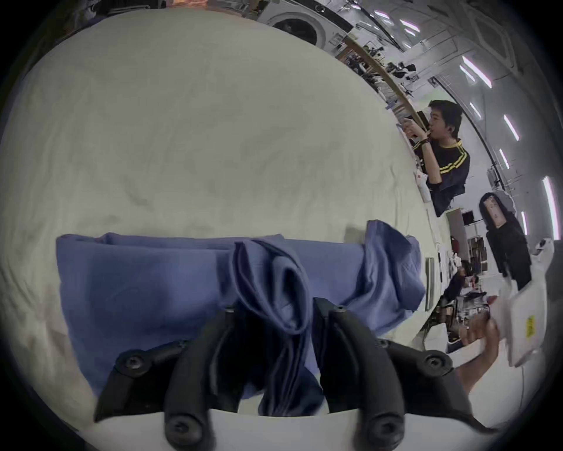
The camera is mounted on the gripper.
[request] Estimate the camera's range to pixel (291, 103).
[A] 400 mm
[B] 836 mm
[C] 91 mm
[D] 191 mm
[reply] [D]
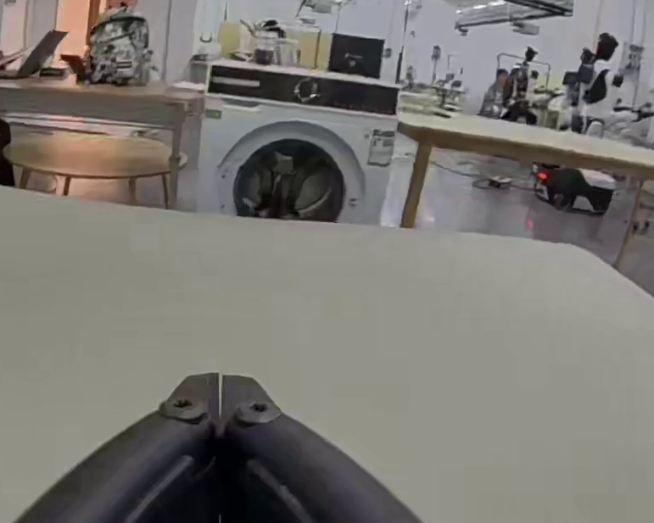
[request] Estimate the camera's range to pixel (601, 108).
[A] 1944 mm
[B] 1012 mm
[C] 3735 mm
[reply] [C]
